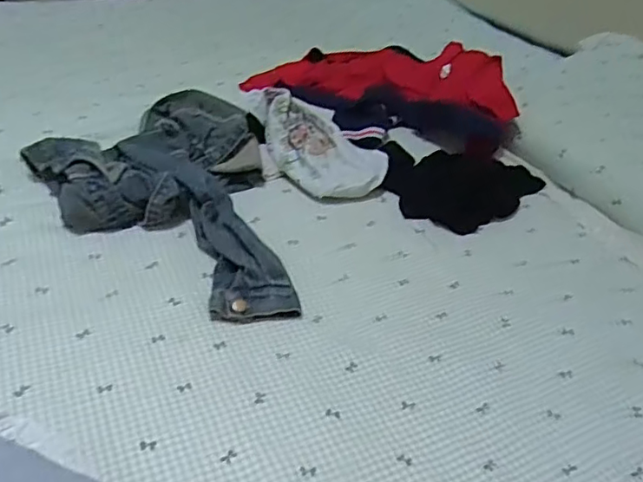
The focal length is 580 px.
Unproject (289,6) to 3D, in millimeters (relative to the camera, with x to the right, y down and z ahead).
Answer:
(-94, -688, 1702)

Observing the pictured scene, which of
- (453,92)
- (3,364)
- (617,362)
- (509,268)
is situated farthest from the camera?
(453,92)

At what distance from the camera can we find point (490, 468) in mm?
539

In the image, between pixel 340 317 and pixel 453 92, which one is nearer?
pixel 340 317

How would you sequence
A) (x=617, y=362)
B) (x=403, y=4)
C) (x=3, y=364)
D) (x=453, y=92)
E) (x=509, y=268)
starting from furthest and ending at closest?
(x=403, y=4)
(x=453, y=92)
(x=509, y=268)
(x=617, y=362)
(x=3, y=364)

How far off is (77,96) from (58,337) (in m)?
0.62

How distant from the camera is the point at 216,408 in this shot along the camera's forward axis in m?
0.56

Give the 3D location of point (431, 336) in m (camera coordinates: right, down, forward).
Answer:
(0.128, 0.111, 0.674)

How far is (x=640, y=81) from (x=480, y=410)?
0.78 meters

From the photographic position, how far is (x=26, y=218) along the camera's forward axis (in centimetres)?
76.5

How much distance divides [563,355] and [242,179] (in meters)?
0.51

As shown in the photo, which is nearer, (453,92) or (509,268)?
(509,268)

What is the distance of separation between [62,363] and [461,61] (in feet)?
2.67

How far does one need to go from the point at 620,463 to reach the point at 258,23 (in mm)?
1364

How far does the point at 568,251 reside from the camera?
837 millimetres

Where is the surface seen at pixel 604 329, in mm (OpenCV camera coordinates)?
(340, 107, 698)

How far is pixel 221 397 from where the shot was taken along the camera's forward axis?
571mm

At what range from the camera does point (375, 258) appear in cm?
78.7

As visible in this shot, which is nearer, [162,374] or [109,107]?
[162,374]

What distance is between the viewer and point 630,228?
855 mm

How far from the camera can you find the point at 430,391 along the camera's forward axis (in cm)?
60.5

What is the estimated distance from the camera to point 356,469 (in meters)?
0.52

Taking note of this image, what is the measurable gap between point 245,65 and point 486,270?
77.3 centimetres
